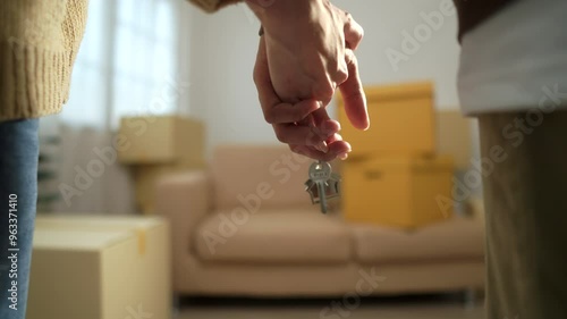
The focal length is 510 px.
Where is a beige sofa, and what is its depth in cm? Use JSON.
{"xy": [297, 238], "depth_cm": 211.5}
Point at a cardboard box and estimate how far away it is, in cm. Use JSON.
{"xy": [396, 190], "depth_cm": 216.9}
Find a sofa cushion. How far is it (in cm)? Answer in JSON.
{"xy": [273, 237], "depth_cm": 211.8}
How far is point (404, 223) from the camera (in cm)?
214.7
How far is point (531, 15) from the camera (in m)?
0.803
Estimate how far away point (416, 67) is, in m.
2.574
